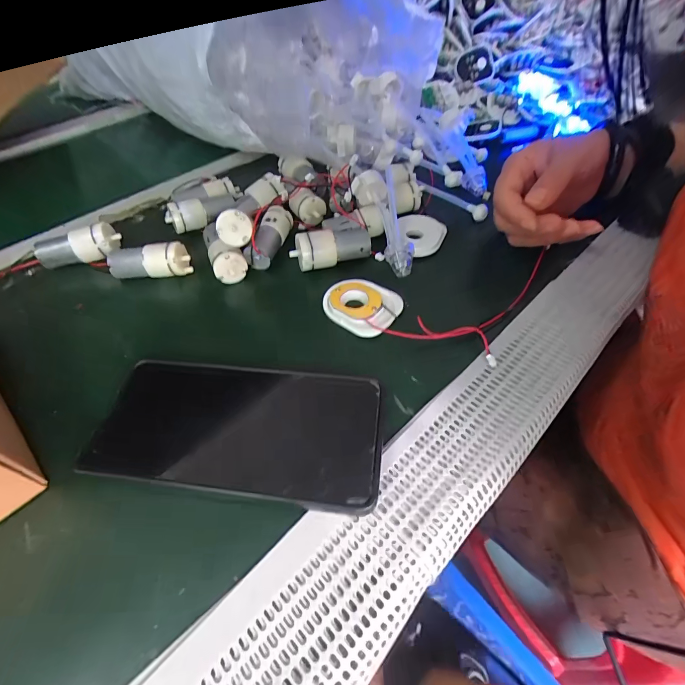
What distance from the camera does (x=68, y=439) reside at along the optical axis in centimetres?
21.9

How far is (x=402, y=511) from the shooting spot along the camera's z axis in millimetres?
180

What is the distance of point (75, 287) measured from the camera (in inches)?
13.01

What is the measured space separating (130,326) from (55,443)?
103 mm

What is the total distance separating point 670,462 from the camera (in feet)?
0.670

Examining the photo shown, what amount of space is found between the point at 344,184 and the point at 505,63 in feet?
1.504

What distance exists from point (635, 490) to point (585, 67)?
61.5 centimetres

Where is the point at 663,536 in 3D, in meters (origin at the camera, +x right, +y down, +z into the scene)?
(0.258, 0.156, 0.291)

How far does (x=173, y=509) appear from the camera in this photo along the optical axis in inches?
7.40

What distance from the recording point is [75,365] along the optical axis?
0.260 metres

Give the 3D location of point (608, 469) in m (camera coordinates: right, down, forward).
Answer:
(0.237, 0.113, 0.322)

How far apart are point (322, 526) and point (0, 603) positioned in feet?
0.502

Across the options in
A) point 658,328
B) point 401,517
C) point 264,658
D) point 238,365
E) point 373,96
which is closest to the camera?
point 264,658

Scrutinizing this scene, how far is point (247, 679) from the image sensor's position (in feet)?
0.472

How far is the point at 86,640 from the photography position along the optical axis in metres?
0.158

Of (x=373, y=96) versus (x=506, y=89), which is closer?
(x=373, y=96)

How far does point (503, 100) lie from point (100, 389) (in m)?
0.585

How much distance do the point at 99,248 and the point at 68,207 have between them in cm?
56.0

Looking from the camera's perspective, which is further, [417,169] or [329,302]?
[417,169]

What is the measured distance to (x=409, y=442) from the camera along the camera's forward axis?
205 millimetres

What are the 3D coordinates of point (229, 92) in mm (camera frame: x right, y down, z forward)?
(-111, -245, 354)

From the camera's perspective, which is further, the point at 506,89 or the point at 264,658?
the point at 506,89

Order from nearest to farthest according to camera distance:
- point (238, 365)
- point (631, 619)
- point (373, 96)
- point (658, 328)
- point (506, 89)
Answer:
point (238, 365), point (658, 328), point (631, 619), point (373, 96), point (506, 89)
